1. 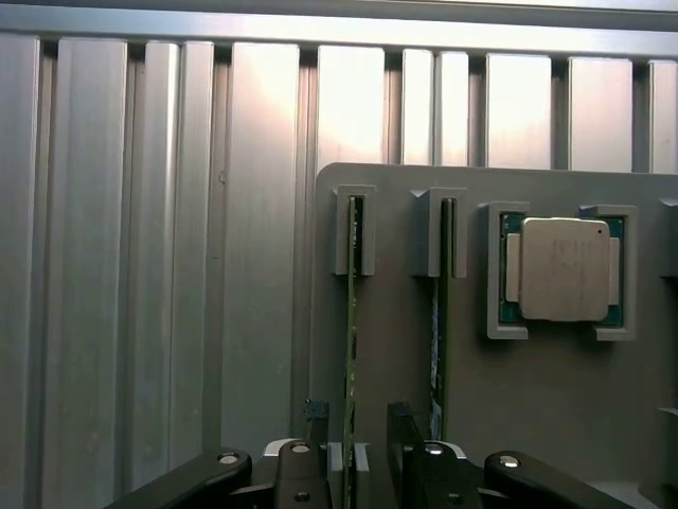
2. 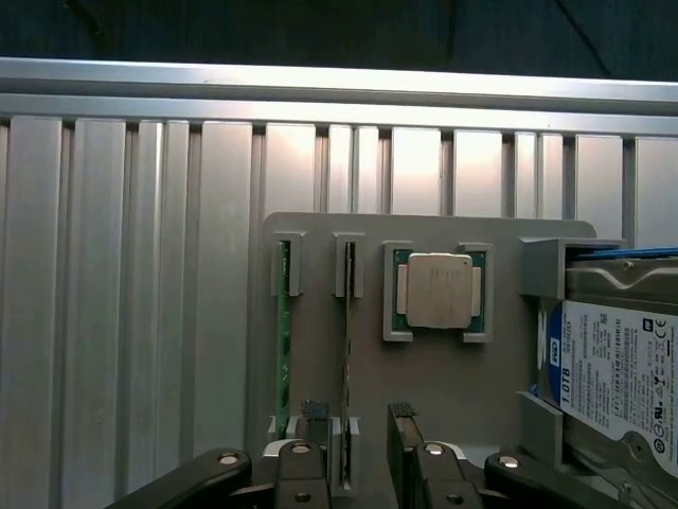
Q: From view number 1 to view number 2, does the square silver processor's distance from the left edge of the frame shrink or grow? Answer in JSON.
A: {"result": "shrink"}
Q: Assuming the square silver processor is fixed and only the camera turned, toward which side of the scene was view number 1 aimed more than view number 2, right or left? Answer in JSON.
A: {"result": "left"}
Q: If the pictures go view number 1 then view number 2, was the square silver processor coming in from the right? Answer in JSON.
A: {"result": "yes"}
